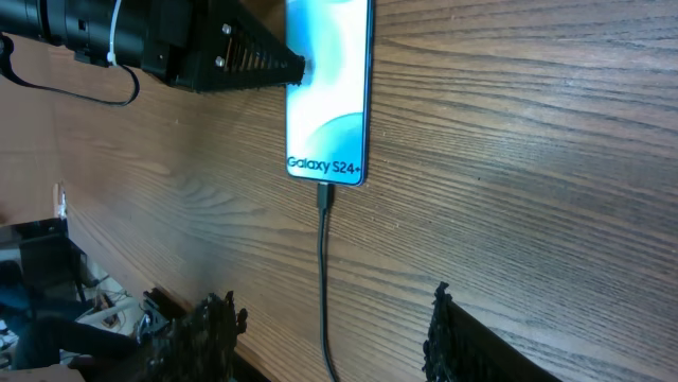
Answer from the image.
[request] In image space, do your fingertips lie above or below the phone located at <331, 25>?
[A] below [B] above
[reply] A
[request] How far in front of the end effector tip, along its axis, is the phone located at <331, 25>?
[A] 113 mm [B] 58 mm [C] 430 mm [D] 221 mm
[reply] D
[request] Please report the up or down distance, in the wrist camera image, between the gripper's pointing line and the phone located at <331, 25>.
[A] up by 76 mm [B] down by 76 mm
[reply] A
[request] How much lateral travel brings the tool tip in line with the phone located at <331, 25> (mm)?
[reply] left by 5 mm
